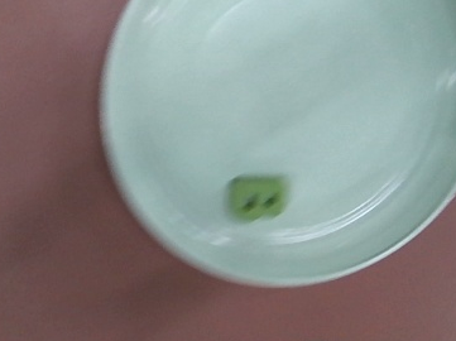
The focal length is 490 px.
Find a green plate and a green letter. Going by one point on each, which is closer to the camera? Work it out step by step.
Green plate: pixel (163, 20), depth ≈ 24.2 cm
Green letter: pixel (257, 196), depth ≈ 27.3 cm
Compare the depths: 24.2 < 27.3
Closer: green plate
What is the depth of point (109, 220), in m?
0.280
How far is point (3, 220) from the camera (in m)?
0.274
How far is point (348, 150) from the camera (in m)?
0.274
